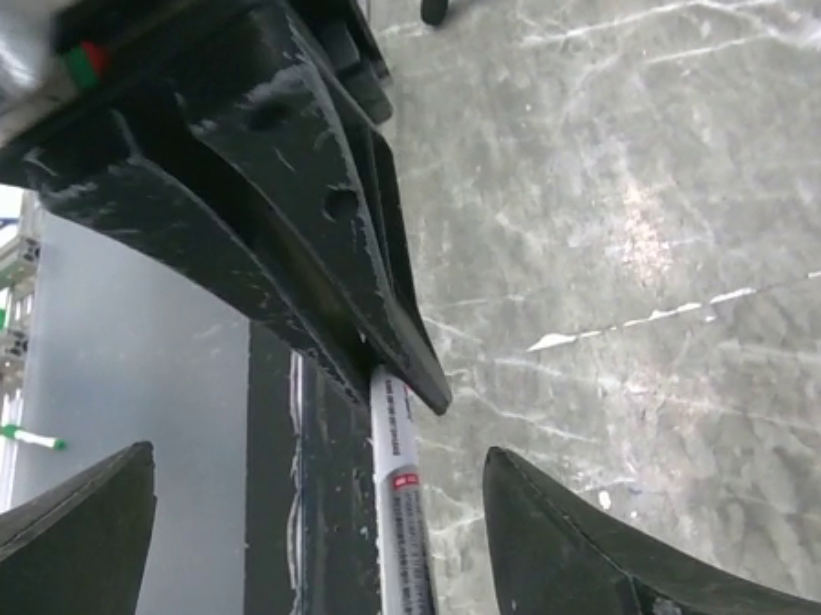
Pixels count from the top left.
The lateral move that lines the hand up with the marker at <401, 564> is 1.7 cm right.
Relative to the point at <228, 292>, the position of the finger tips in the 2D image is lower.
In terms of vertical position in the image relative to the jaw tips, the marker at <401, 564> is further down.
